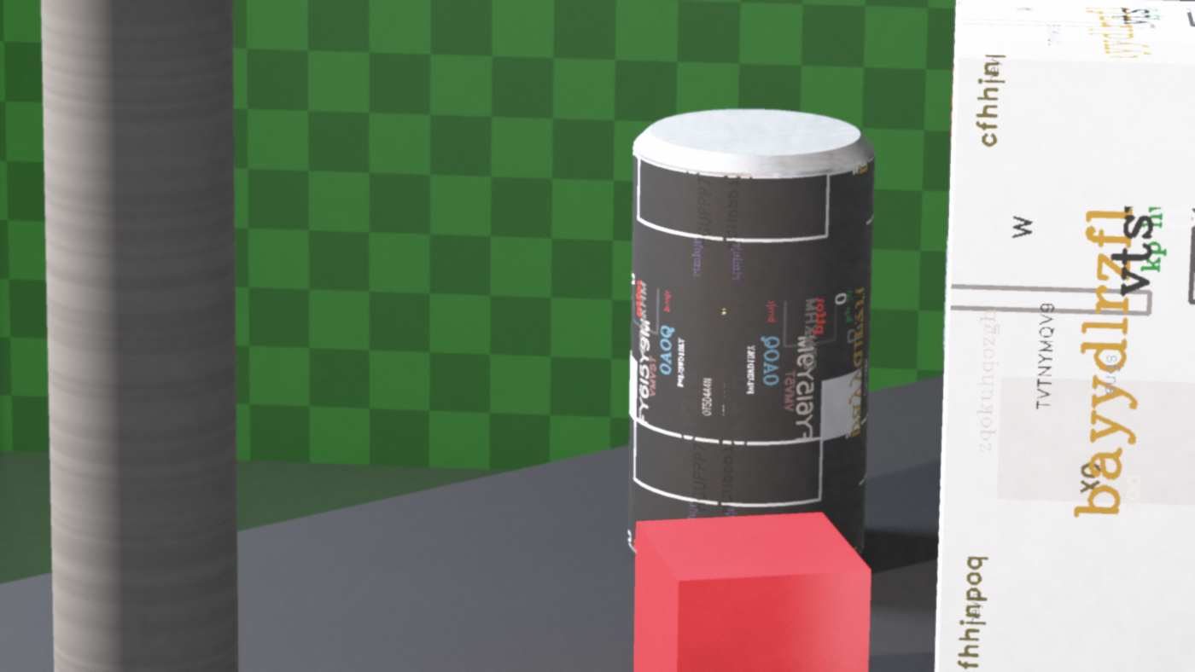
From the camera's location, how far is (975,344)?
107.1 cm

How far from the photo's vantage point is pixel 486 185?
14.863 feet

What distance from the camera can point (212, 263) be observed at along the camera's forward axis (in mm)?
551

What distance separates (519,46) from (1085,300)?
3.44m

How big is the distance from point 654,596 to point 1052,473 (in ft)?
0.42

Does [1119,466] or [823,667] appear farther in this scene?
[823,667]

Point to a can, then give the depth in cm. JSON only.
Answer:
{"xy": [750, 318], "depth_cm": 126.1}

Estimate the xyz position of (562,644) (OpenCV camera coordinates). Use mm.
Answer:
(-9, 82, 1237)

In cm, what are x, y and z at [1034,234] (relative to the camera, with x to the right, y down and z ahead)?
(10.0, -2.3, 106.4)

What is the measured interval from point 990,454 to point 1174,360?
0.156 ft

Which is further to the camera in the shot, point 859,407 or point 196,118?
point 859,407

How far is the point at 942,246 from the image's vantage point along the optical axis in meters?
4.50

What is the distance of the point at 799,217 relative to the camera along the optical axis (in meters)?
1.25

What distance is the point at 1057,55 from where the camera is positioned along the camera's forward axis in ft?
3.46

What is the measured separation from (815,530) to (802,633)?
3.9cm

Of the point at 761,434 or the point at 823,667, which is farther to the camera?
the point at 761,434

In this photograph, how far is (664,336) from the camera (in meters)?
1.27

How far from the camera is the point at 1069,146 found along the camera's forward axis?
1.06m
